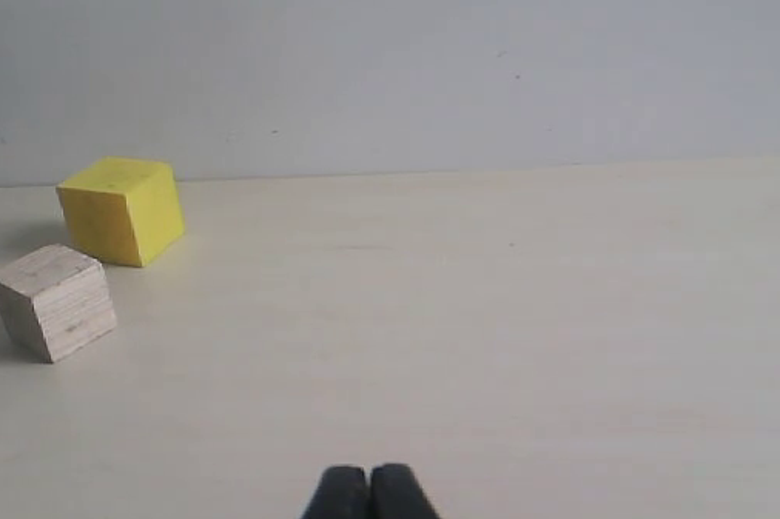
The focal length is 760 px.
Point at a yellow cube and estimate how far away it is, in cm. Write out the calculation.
Pixel: (122, 210)
Edges: (67, 224), (177, 200)
Apparent size = sqrt((177 - 67)^2 + (224 - 200)^2) = 113 px
Physical size: about 8.2 cm
Distance = focal length * physical size / apparent size = 760 * 8.2 / 113 = 55.2 cm
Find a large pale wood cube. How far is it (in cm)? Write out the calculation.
Pixel: (50, 294)
Edges: (5, 324), (104, 278)
Apparent size = sqrt((104 - 5)^2 + (324 - 278)^2) = 109 px
Physical size: about 6.9 cm
Distance = focal length * physical size / apparent size = 760 * 6.9 / 109 = 48.1 cm
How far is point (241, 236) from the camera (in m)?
0.603
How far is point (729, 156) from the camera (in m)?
0.663
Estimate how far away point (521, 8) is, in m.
0.605
